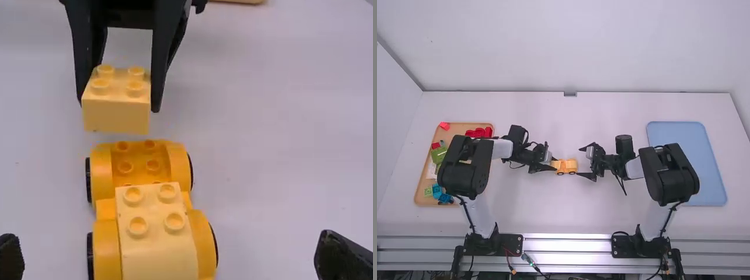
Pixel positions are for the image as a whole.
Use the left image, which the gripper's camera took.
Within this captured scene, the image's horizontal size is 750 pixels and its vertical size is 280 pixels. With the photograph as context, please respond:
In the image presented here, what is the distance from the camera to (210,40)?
34.6 cm

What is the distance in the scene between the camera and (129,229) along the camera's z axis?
0.126 metres

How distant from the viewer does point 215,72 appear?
0.302 m

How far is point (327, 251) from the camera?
0.299 ft

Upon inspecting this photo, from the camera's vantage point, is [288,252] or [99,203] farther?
[288,252]

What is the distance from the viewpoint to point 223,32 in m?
0.364

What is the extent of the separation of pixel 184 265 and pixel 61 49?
0.247m

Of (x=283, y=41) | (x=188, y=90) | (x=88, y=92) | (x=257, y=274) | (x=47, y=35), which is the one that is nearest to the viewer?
(x=88, y=92)

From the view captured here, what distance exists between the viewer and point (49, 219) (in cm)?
16.8

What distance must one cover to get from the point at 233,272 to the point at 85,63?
0.438 ft

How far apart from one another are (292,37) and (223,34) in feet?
0.294

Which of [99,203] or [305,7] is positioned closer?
[99,203]

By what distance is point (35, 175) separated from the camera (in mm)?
186

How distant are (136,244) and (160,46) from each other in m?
0.093

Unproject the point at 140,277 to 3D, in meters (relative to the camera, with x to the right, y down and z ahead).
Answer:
(-0.018, 0.055, 0.121)

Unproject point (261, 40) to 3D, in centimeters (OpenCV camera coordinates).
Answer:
(8.8, -11.7, 36.4)

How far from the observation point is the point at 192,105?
0.849ft
